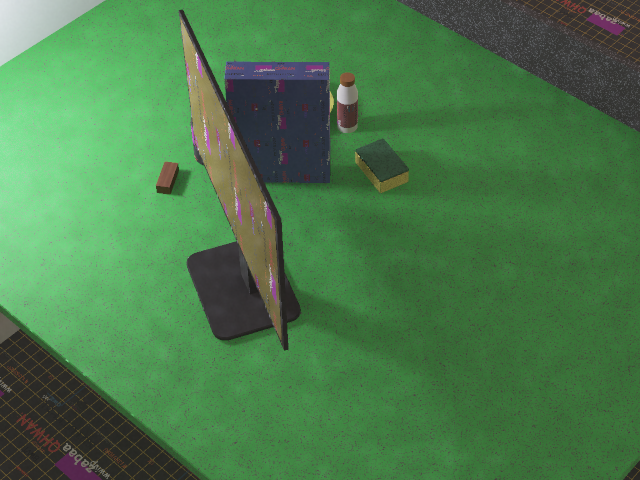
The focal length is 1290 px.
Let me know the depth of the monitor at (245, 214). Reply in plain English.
The monitor at (245, 214) has a depth from the camera of 2.17 metres.
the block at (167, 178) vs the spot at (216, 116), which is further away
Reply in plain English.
Between the block at (167, 178) and the spot at (216, 116), the object deeper in the scene is the block at (167, 178).
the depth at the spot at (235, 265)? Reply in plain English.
Relative to the camera, the spot at (235, 265) sits at a depth of 2.47 metres.
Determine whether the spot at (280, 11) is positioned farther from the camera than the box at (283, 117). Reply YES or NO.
YES
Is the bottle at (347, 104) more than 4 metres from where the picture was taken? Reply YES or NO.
NO
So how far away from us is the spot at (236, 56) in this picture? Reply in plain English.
Looking through the camera, the spot at (236, 56) is about 2.89 metres away.
